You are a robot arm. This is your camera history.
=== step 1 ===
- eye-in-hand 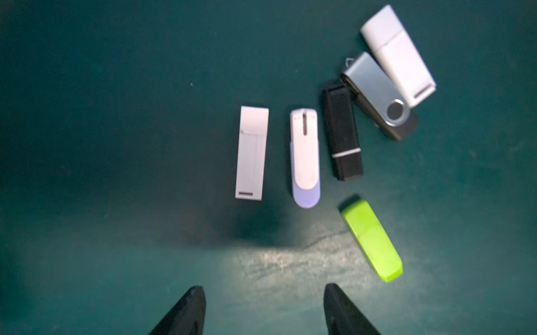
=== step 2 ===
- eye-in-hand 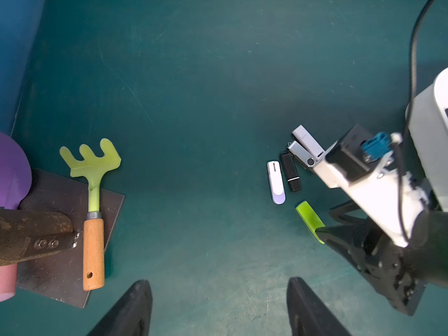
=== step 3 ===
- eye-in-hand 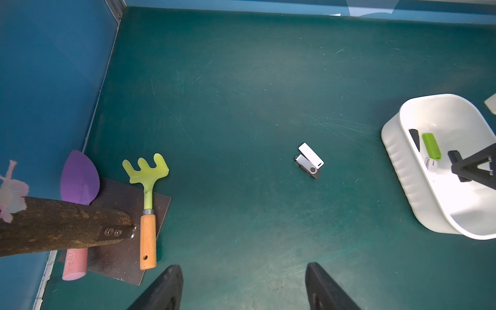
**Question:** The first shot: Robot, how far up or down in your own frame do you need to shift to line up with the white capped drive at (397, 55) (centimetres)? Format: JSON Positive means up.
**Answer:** {"up_cm": 9.7}

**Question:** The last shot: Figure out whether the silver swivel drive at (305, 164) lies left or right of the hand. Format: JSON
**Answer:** {"result": "right"}

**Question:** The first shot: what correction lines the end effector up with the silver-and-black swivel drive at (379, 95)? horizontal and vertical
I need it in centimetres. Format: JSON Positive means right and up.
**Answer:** {"right_cm": 7.1, "up_cm": 7.6}

